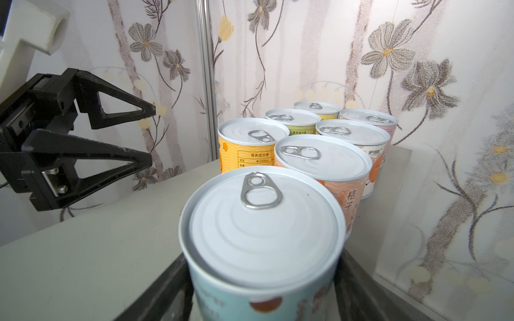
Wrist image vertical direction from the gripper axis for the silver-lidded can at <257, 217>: up
